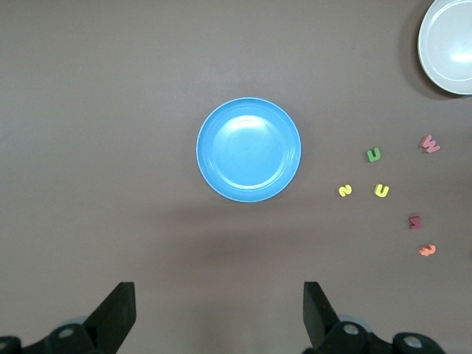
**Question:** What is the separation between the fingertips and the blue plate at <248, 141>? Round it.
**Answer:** The fingertips are 41 cm from the blue plate at <248, 141>.

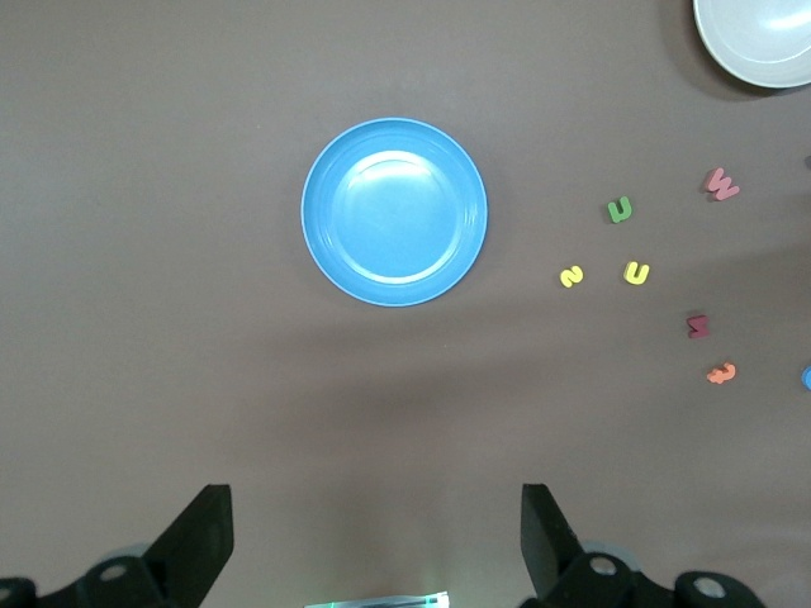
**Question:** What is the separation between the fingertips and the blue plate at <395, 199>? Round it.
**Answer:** The fingertips are 41 cm from the blue plate at <395, 199>.

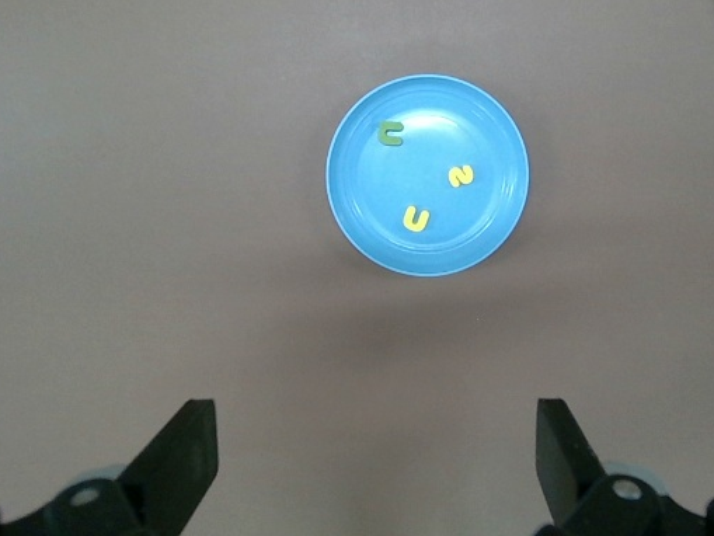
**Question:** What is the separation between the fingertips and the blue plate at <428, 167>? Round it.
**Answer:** The fingertips are 40 cm from the blue plate at <428, 167>.

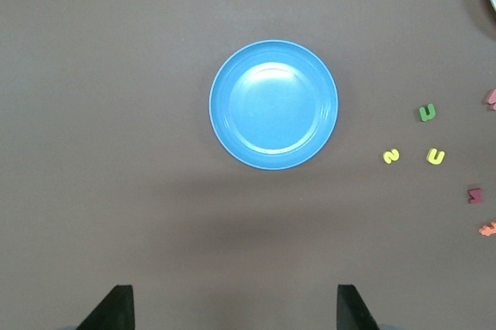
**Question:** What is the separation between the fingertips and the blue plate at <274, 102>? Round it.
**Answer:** The fingertips are 41 cm from the blue plate at <274, 102>.

